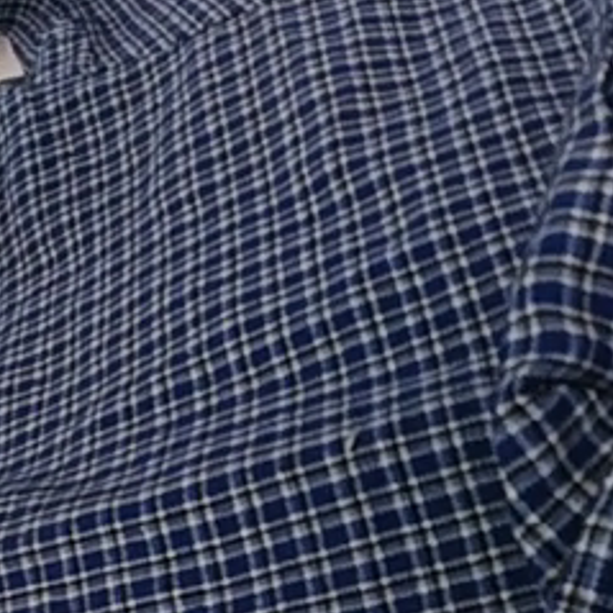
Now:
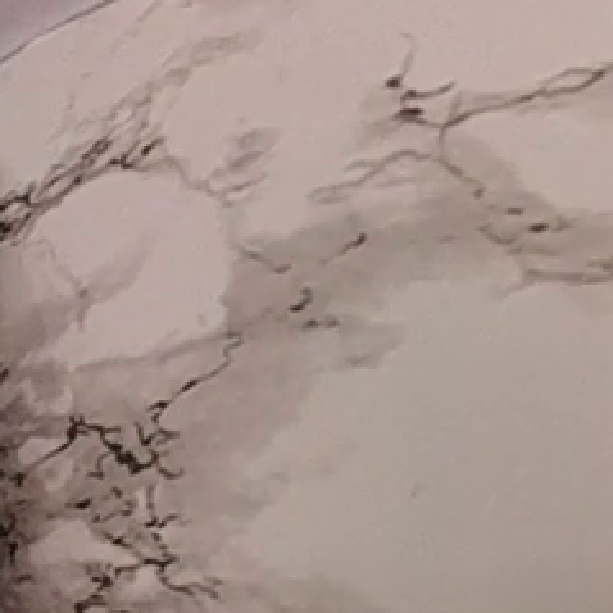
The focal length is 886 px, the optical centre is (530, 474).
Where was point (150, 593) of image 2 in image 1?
out of view
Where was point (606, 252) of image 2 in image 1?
out of view
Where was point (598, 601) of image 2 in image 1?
out of view
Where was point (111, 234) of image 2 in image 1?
out of view
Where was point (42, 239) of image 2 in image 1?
out of view
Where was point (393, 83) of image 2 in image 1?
out of view
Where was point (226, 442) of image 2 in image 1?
out of view
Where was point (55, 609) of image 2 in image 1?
out of view
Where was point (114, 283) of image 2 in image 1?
out of view
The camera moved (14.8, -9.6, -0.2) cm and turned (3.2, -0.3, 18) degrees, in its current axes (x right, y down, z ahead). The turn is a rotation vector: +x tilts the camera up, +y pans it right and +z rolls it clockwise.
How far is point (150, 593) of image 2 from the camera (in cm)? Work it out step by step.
Match in image 1: out of view, so can't triangulate
Depth ≈ 14.2 cm
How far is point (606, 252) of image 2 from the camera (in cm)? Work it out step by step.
Match in image 1: out of view, so can't triangulate
Depth ≈ 12.7 cm
